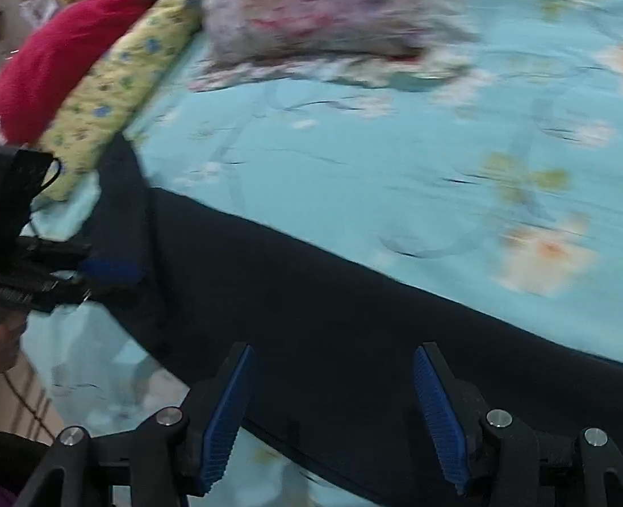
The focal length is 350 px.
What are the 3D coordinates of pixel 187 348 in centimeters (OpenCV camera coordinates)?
(-11.3, 8.4, 29.3)

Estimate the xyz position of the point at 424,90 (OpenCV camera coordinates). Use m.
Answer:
(0.123, -0.181, 0.342)

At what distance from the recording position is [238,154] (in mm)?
413

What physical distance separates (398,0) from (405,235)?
0.29m

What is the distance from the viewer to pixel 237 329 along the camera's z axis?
275 millimetres

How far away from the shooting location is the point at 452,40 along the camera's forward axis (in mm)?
336

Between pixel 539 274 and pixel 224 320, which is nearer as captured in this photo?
pixel 539 274

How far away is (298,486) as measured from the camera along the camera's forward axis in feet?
0.64

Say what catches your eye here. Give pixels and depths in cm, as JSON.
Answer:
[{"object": "floral turquoise bed sheet", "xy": [593, 123], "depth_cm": 21.6}]

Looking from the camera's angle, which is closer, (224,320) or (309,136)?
(224,320)

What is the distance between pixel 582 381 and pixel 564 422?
0.03 meters

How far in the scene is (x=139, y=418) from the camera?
287mm

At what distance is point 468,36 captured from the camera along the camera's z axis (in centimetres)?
32.4

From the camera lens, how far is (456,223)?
24.6 cm

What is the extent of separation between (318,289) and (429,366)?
0.540 ft

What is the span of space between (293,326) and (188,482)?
0.630ft

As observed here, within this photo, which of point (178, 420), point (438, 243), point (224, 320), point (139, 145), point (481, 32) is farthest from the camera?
point (139, 145)

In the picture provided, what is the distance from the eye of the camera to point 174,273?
337 mm
